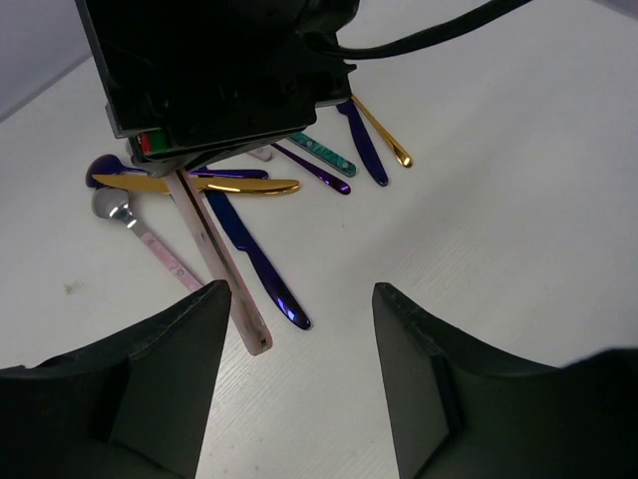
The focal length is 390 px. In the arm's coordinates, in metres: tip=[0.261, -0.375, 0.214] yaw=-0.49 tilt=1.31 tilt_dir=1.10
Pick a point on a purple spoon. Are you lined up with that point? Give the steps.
Purple spoon: pixel (333, 182)
Going straight down, the gripper lands at: (331, 362)
Error right in the image ≈ 0.005 m
Error up in the image ≈ 0.168 m
Image right, in the arm's axes = (cos(yaw), sin(yaw)) = (cos(-0.49), sin(-0.49)) = (0.882, -0.471)
Image up, in the arm's axes = (-sin(yaw), cos(yaw)) = (0.471, 0.882)
Move = error right × image right + error up × image up = 0.005 × (0.882, -0.471) + 0.168 × (0.471, 0.882) = (0.084, 0.146) m
New position = tip + move = (0.261, -0.375) + (0.084, 0.146) = (0.345, -0.229) m
Length of the move = √(0.084² + 0.146²) = 0.168 m
Lined up (within 0.02 m)? 0.168 ≥ 0.02, so no
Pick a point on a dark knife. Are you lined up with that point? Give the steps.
Dark knife: pixel (224, 212)
Going straight down, the gripper lands at: (331, 362)
Error right in the image ≈ -0.103 m
Error up in the image ≈ 0.144 m
Image right, in the arm's axes = (cos(yaw), sin(yaw)) = (cos(-0.49), sin(-0.49)) = (0.882, -0.471)
Image up, in the arm's axes = (-sin(yaw), cos(yaw)) = (0.471, 0.882)
Move = error right × image right + error up × image up = -0.103 × (0.882, -0.471) + 0.144 × (0.471, 0.882) = (-0.023, 0.176) m
New position = tip + move = (0.261, -0.375) + (-0.023, 0.176) = (0.238, -0.199) m
Length of the move = √((-0.023)² + 0.176²) = 0.177 m
Lined up (within 0.02 m)? 0.177 ≥ 0.02, so no
